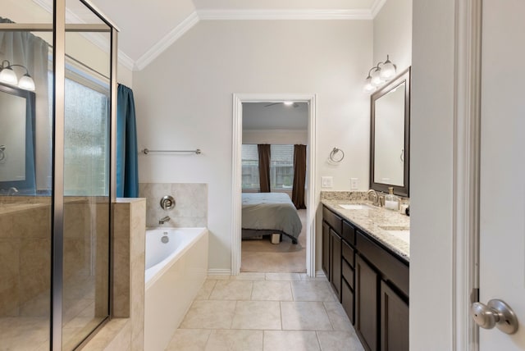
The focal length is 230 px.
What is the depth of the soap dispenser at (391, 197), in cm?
203.7
